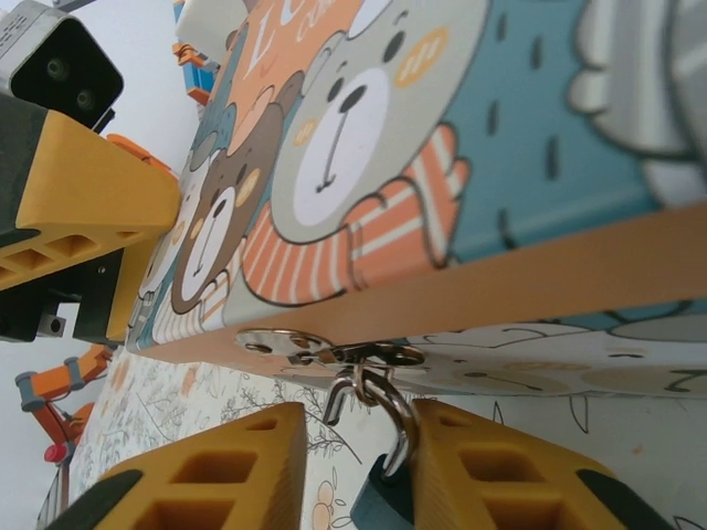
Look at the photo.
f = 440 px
> Work out how far the spot at pixel column 474, row 263 is from the spot at pixel column 94, row 64. Answer in meters. Answer in a sentence.
Between the spot at pixel column 474, row 263 and the spot at pixel column 94, row 64, the distance is 0.216 m.
> Along the camera's viewing axis, how much farther is the spot at pixel column 94, row 64 than the spot at pixel column 652, row 486 in meters? Answer in a sentence.
Behind the spot at pixel column 652, row 486, at a greater camera distance, sits the spot at pixel column 94, row 64, by 0.112 m.
> Distance from the spot at pixel column 551, row 476 to the spot at pixel column 158, row 300 in meters? Answer in a sentence.
Measured point to point, the spot at pixel column 158, row 300 and the spot at pixel column 551, row 476 are 0.093 m apart.
> What is the Euclidean distance between the spot at pixel column 616, row 456 and the spot at pixel column 652, row 486 in meters? Answer in a sentence.
The 3D distance between the spot at pixel column 616, row 456 and the spot at pixel column 652, row 486 comes to 0.007 m.
> Estimate depth: the spot at pixel column 158, row 300. Answer in meters. Answer in a sentence.
The spot at pixel column 158, row 300 is at a depth of 0.108 m.
